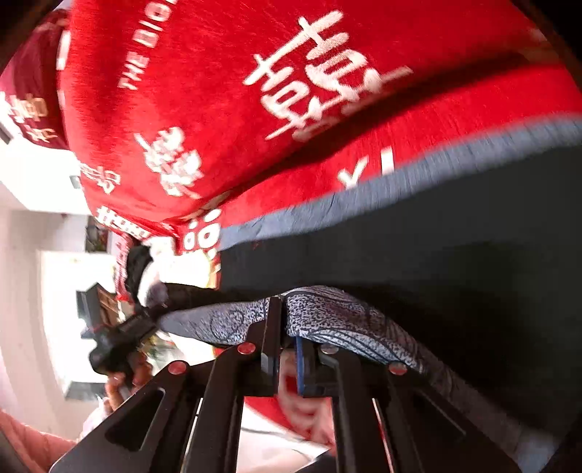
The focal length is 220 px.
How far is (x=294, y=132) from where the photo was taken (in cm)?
23.4

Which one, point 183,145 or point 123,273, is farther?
point 123,273

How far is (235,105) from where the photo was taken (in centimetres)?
21.6

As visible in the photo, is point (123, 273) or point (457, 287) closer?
point (457, 287)

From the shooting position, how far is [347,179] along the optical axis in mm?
250

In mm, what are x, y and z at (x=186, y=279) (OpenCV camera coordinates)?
(-297, 96, 617)

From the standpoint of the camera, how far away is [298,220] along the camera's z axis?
0.295 meters

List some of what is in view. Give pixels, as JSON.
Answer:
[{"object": "wall", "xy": [47, 290]}]

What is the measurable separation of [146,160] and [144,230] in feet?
2.279

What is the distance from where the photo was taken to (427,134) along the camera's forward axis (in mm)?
163

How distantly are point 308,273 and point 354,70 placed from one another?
22.1 cm

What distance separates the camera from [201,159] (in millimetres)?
315

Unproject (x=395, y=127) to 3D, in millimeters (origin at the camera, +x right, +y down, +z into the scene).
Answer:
(116, -126, 191)

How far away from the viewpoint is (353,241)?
0.709ft

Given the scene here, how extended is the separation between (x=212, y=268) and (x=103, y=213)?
77.7 centimetres

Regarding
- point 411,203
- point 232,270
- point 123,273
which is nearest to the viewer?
point 411,203

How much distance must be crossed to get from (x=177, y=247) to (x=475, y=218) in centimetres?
91.6

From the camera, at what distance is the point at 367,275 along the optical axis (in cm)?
19.5
